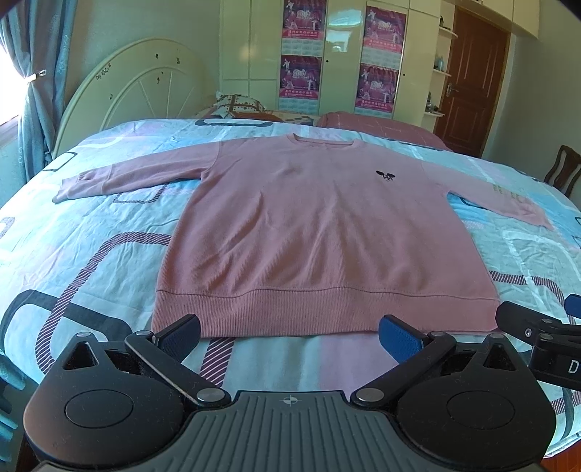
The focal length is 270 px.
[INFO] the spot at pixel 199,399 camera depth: 6.0cm
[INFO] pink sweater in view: yes
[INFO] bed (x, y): 91,225
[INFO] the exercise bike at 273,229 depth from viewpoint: exercise bike not visible
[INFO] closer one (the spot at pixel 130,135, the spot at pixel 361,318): the spot at pixel 361,318
